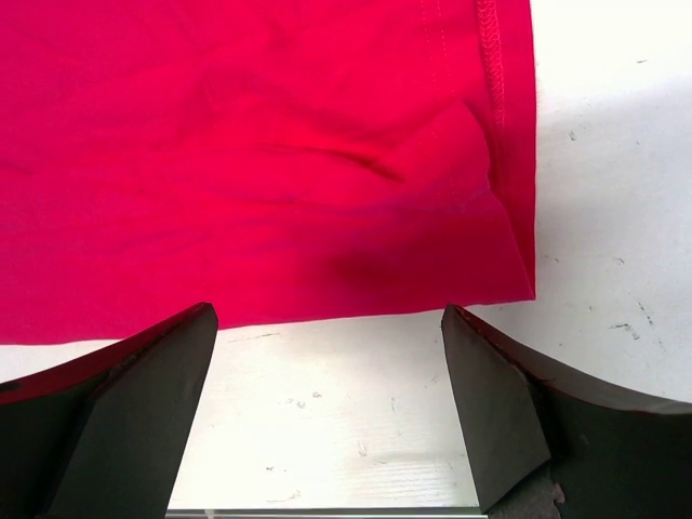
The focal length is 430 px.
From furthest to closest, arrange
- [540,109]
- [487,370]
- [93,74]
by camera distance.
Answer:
1. [93,74]
2. [540,109]
3. [487,370]

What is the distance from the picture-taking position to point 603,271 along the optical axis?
0.681 feet

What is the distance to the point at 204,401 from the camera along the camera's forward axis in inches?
11.90

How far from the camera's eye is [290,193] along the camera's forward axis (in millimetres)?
219

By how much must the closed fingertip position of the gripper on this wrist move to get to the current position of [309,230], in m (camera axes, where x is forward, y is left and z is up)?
(0.077, 0.013, 0.035)

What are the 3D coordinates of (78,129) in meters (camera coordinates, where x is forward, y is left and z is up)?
(0.231, 0.148, 0.076)

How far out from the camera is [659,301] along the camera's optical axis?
8.17 inches

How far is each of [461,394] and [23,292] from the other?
302mm

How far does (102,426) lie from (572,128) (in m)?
0.202

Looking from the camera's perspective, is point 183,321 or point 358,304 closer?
point 183,321

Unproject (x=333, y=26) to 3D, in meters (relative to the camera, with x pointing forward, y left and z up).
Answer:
(0.186, 0.006, 0.106)

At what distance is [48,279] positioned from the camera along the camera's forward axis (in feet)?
0.910

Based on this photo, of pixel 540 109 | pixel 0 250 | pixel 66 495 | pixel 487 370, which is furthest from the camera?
pixel 0 250

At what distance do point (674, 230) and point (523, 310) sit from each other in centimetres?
7.6

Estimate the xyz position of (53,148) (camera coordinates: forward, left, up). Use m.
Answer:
(0.239, 0.167, 0.067)

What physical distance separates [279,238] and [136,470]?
15.1 cm

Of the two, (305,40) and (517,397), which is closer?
(517,397)

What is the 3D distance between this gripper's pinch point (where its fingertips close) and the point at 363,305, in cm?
9.4

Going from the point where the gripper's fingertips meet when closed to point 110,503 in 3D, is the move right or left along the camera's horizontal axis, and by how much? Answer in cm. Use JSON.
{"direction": "left", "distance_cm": 4.2}

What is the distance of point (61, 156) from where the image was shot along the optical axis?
0.240m

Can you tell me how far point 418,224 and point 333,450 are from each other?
17.7cm

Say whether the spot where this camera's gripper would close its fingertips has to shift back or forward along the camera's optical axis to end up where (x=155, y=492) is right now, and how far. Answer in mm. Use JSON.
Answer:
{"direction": "back", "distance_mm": 46}

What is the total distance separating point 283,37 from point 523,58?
106 millimetres

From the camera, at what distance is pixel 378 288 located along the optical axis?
0.770 feet

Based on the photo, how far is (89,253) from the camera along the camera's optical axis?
0.262m

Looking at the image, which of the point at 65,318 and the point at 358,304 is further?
the point at 65,318

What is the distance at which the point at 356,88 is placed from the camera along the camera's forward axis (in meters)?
0.195
